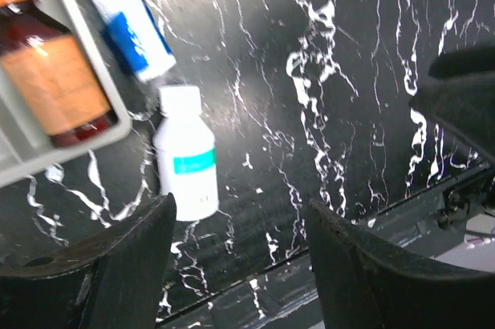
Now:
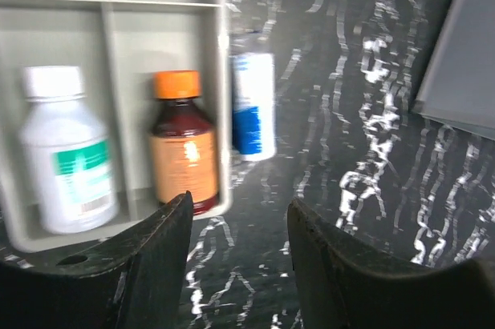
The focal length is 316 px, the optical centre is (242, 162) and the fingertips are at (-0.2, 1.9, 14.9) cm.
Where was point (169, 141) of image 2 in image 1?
[17, 60]
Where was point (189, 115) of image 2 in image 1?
[30, 24]
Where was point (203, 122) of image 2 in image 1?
[50, 29]
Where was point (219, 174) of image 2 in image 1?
[101, 87]
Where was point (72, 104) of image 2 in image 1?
out of view
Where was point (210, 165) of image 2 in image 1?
[82, 78]
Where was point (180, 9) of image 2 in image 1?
out of view
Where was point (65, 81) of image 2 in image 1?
out of view
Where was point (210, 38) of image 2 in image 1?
out of view
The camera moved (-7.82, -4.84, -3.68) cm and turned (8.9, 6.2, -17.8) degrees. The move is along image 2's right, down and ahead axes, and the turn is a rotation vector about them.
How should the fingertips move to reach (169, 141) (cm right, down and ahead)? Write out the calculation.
Same point in image 1: (17, 60)
Lens distortion: small
Corrected for the turn = (17, 60) rotated by (-8.9, -6.2, 17.8) degrees = (13, 36)
Shift in x = 13 - 169 = -156 px
Pixels from centre = 13 - 242 = -229 px
Depth = (focal length * move right - pixels from centre * move ahead) / shift = (316 * (-7.82) - (-229) * (-3.68)) / (-156) = (-2471.12 - 842.72) / (-156) = -3313.84 / (-156) = 21.2 cm
Right of the camera = (x - centre x) * depth / focal length = (169 - 242) * 21.2 / 316 = -4.9 cm
Down from the camera = (y - centre y) * depth / focal length = (141 - 162) * 21.2 / 316 = -1.4 cm
Offset = (right, down, depth) - fingertips = (-4.9, -1.4, 21.2) - (-0.2, 1.9, 14.9) = (-4.7, -3.3, 6.3) cm
Would closing now pinch that exact spot? no
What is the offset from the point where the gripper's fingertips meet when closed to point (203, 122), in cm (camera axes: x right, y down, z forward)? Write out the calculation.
Same point in image 1: (50, 29)
Lens distortion: small
Corrected for the turn = (50, 29) rotated by (-8.9, -6.2, 17.8) degrees = (59, 20)
Shift in x = 59 - 203 = -144 px
Pixels from centre = 59 - 242 = -183 px
Depth = (focal length * move right - pixels from centre * move ahead) / shift = (316 * (-7.82) - (-183) * (-3.68)) / (-144) = (-2471.12 - 673.44) / (-144) = -3144.56 / (-144) = 21.8 cm
Right of the camera = (x - centre x) * depth / focal length = (203 - 242) * 21.8 / 316 = -2.7 cm
Down from the camera = (y - centre y) * depth / focal length = (122 - 162) * 21.8 / 316 = -2.8 cm
Offset = (right, down, depth) - fingertips = (-2.7, -2.8, 21.8) - (-0.2, 1.9, 14.9) = (-2.5, -4.7, 6.9) cm
Would closing now pinch that exact spot? no
